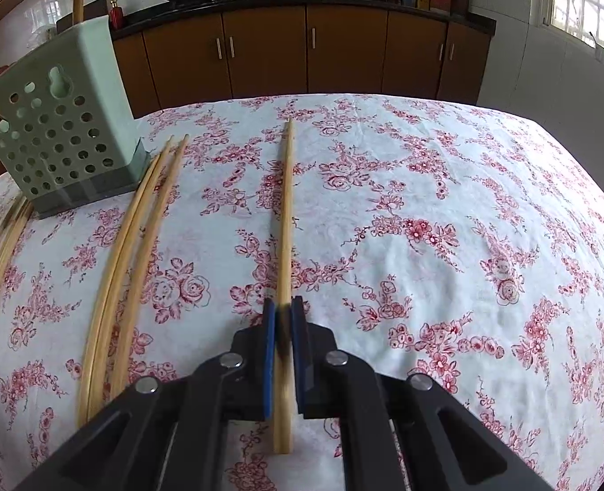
Input: between the point at 88,212 and the point at 109,113 which is further from camera
Answer in JSON.
Output: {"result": "point at 88,212"}
Input: What's the straight distance from the point at 324,87 over to the point at 347,295? (Unit: millimetres) Answer in JSON.
Output: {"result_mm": 1387}
Input: Which one is more distant from the lens: the point at 460,283 or the point at 329,429? Answer in JSON.
Output: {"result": "point at 460,283"}
Input: how much deeper in the frame is the point at 324,87 than the point at 228,316
(Unit: millimetres) Answer in JSON.
Output: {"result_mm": 1112}
